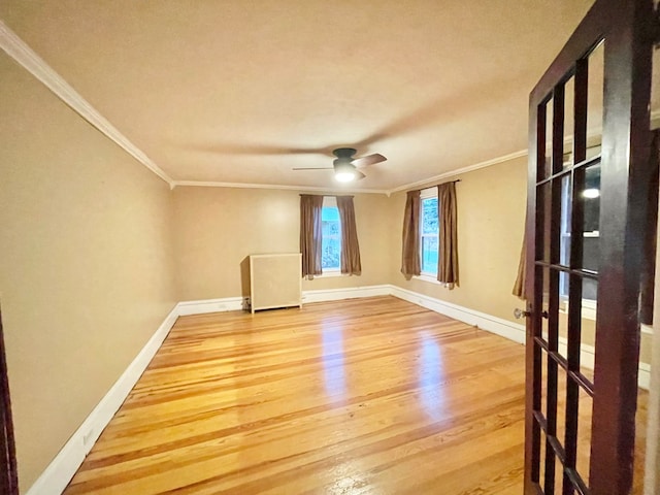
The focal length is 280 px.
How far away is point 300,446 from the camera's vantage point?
1735 millimetres

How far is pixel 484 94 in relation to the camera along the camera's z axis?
5.87 ft

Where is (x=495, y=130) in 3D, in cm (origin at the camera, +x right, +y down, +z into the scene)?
(148, -105, 247)

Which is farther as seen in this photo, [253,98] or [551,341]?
[253,98]

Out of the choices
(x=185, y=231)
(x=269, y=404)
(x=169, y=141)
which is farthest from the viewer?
(x=185, y=231)

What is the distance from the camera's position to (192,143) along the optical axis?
2.64 metres

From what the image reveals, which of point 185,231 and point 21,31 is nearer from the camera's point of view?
point 21,31

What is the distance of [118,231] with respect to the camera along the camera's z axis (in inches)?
89.3

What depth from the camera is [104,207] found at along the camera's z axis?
2047mm

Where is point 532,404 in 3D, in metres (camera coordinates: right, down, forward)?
(0.93, 0.72, 1.27)

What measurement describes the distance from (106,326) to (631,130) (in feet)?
9.26

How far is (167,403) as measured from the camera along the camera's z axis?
2197 millimetres

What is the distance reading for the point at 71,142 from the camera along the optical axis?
1678 mm

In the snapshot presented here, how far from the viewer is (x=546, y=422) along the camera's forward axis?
116 centimetres

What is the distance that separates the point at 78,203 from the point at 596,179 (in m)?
2.93

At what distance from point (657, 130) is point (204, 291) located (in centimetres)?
510

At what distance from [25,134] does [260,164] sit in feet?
7.40

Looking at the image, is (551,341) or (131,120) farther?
(131,120)

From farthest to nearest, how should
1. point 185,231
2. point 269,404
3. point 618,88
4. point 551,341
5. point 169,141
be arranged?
point 185,231, point 169,141, point 269,404, point 551,341, point 618,88

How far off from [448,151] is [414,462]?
2.84 m

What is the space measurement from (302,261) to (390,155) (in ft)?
8.81

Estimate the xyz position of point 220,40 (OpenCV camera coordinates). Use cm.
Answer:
(-50, -94, 125)

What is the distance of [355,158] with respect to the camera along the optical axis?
9.90ft
